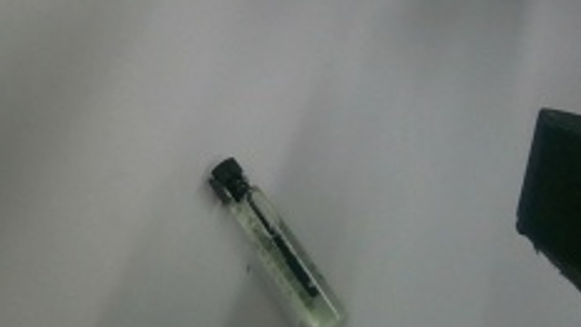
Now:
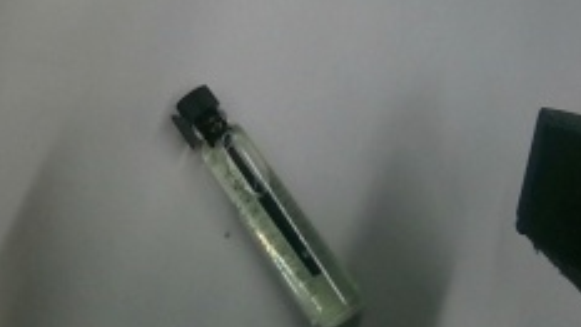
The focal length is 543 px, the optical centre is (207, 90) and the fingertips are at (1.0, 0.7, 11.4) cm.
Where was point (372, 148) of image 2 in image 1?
[357, 204]
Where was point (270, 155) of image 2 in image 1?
[280, 208]
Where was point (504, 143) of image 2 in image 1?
[465, 198]
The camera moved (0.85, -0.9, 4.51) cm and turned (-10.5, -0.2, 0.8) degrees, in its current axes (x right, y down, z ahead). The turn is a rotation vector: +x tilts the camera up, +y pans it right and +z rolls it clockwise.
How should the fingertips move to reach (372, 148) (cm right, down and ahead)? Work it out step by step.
Same point in image 1: (357, 204)
Lens distortion: small
Corrected for the turn = (357, 204) rotated by (10.5, 0.2, -0.8) degrees = (357, 101)
Disparity in y = 101 - 148 = -47 px
Pixels from centre = 101 - 90 = 11 px
Depth = (focal length · move down - pixels from centre · move ahead) / disparity = (543 · (-0.9) - 11 · 4.51) / (-47) = (-488.7 - 49.61) / (-47) = -538.31 / (-47) = 11.5 cm
Right of the camera = (x - centre x) · depth / focal length = (372 - 207) · 11.5 / 543 = 3.5 cm
Down from the camera = (y - centre y) · depth / focal length = (148 - 90) · 11.5 / 543 = 1.2 cm
Offset = (right, down, depth) - fingertips = (3.5, 1.2, 11.5) - (1.0, 0.7, 11.4) = (2.5, 0.5, 0.1) cm
Between the fingers? maybe
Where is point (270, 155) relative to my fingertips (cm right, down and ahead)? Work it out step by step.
Same point in image 1: (280, 208)
Lens distortion: small
Corrected for the turn = (280, 208) rotated by (10.5, 0.2, -0.8) degrees = (281, 106)
Disparity in y = 106 - 155 = -49 px
Pixels from centre = 106 - 90 = 16 px
Depth = (focal length · move down - pixels from centre · move ahead) / disparity = (543 · (-0.9) - 16 · 4.51) / (-49) = (-488.7 - 72.16) / (-49) = -560.86 / (-49) = 11.4 cm
Right of the camera = (x - centre x) · depth / focal length = (270 - 207) · 11.4 / 543 = 1.3 cm
Down from the camera = (y - centre y) · depth / focal length = (155 - 90) · 11.4 / 543 = 1.4 cm
Offset = (right, down, depth) - fingertips = (1.3, 1.4, 11.4) - (1.0, 0.7, 11.4) = (0.3, 0.7, 0.0) cm
Between the fingers? yes
